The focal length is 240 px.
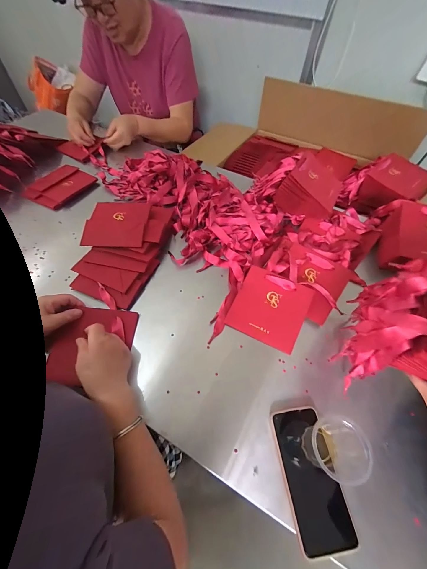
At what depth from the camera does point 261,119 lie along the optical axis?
0.992 meters

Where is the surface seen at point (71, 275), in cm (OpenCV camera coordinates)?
(-31.8, -1.9, 52.5)

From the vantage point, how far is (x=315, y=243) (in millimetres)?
573

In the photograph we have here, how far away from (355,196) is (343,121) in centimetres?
37.0

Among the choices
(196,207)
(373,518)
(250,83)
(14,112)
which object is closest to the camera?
(373,518)

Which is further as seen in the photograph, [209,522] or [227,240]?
[209,522]

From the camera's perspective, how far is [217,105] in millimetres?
1310

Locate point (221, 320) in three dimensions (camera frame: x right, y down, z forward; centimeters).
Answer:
(1.7, 7.2, 47.5)

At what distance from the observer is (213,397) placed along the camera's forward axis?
1.702 feet

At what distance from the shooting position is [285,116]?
0.951m

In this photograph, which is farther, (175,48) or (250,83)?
(250,83)

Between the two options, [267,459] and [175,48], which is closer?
[267,459]

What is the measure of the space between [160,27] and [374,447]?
1.229 metres

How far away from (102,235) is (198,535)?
3.605 ft

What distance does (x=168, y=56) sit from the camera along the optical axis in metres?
0.818

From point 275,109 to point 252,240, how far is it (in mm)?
711

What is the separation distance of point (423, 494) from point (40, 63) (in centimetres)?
220.8

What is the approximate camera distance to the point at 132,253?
1.724 feet

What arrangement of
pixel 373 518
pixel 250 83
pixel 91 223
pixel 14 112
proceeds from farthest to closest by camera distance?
pixel 14 112 > pixel 250 83 > pixel 91 223 > pixel 373 518

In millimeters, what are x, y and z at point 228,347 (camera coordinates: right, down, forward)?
(33, 137, 510)

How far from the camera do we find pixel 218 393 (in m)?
0.521

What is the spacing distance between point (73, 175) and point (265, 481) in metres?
0.905

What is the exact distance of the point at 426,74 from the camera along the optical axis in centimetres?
75.5
